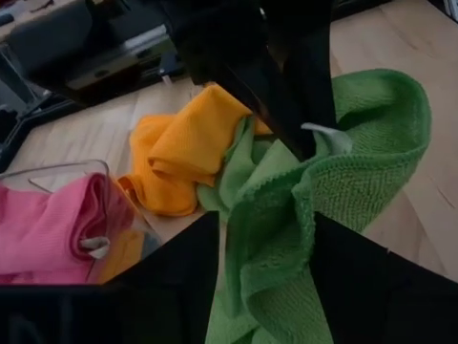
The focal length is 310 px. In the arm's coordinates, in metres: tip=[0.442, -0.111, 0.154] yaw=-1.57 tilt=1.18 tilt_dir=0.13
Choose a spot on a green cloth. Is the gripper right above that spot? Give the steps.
Green cloth: pixel (268, 194)
Spot straight below the gripper: (268, 228)
Gap right in the image ≈ 0.003 m
Gap up in the image ≈ 0.007 m
Image right, in the arm's axes = (cos(yaw), sin(yaw)) = (cos(-1.57), sin(-1.57)) = (0.001, -1.000)
Image up, in the arm's axes = (-sin(yaw), cos(yaw)) = (1.000, 0.001)
Move = gap right * image right + gap up * image up = 0.003 * (0.001, -1.000) + 0.007 * (1.000, 0.001) = (0.007, -0.003) m
Goal = tip + move = (0.442, -0.111) + (0.007, -0.003) = (0.449, -0.114) m
Length of the move = sqrt(0.007^2 + (-0.003)^2) = 0.008 m
Lined up (within 0.02 m)? 0.008 < 0.02, so yes
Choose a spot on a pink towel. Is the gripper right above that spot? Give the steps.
Pink towel: pixel (5, 243)
Spot straight below the gripper: (268, 228)
Gap right in the image ≈ -0.202 m
Gap up in the image ≈ 0.060 m (measured in the arm's xy plane; from this camera angle, the point appears below the landing spot)
Image right, in the arm's axes = (cos(yaw), sin(yaw)) = (cos(-1.57), sin(-1.57)) = (0.001, -1.000)
Image up, in the arm's axes = (-sin(yaw), cos(yaw)) = (1.000, 0.001)
Move = gap right * image right + gap up * image up = -0.202 * (0.001, -1.000) + 0.060 * (1.000, 0.001) = (0.060, 0.202) m
Goal = tip + move = (0.442, -0.111) + (0.060, 0.202) = (0.502, 0.091) m
Length of the move = sqrt(0.060^2 + 0.202^2) = 0.211 m
Lined up (within 0.02 m)? 0.211 >= 0.02, so no
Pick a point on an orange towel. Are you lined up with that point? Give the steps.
Orange towel: pixel (181, 141)
Spot straight below the gripper: (268, 228)
Gap right in the image ≈ -0.091 m
Gap up in the image ≈ 0.169 m
Image right, in the arm's axes = (cos(yaw), sin(yaw)) = (cos(-1.57), sin(-1.57)) = (0.001, -1.000)
Image up, in the arm's axes = (-sin(yaw), cos(yaw)) = (1.000, 0.001)
Move = gap right * image right + gap up * image up = -0.091 * (0.001, -1.000) + 0.169 * (1.000, 0.001) = (0.169, 0.091) m
Goal = tip + move = (0.442, -0.111) + (0.169, 0.091) = (0.611, -0.020) m
Length of the move = sqrt(0.169^2 + 0.091^2) = 0.192 m
Lined up (within 0.02 m)? 0.192 >= 0.02, so no
